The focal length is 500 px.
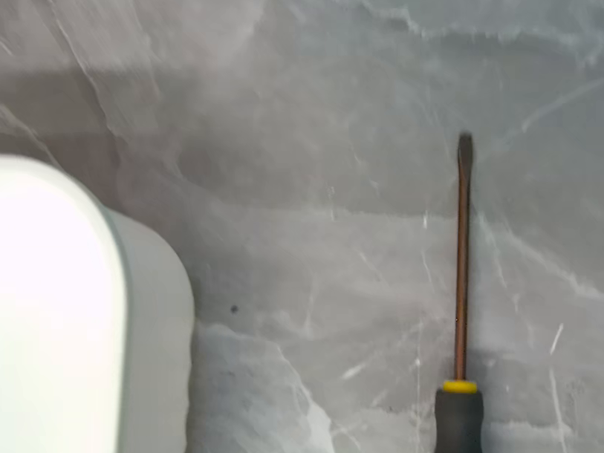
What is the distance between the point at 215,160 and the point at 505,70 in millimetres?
137

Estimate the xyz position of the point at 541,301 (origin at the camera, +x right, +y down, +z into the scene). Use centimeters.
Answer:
(9.9, 2.8, 18.9)

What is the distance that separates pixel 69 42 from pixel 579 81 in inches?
9.82

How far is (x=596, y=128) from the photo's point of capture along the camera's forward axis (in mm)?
194

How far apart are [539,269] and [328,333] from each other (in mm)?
94

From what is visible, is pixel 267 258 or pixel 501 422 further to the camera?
pixel 267 258

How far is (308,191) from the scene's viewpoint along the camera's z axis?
233mm

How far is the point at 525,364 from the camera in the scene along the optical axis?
0.612 feet

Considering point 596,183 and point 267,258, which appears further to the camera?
point 267,258

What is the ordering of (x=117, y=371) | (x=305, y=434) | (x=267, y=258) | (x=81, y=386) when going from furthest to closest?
(x=81, y=386)
(x=267, y=258)
(x=305, y=434)
(x=117, y=371)

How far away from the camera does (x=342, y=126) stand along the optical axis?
0.233 m

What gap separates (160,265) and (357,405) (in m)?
0.096

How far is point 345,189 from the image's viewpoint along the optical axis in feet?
0.744

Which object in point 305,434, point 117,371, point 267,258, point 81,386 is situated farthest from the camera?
point 81,386

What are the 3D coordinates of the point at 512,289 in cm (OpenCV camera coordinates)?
(8.7, 2.4, 19.4)

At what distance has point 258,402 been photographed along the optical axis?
22.3 centimetres

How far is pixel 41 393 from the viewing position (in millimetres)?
259

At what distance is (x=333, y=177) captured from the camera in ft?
0.754

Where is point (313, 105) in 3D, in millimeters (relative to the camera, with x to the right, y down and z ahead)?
(8, -51, 240)

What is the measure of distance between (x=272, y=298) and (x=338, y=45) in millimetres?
112

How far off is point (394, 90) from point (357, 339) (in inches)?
4.11

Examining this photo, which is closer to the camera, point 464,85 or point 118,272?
point 118,272

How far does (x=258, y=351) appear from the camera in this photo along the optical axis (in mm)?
227
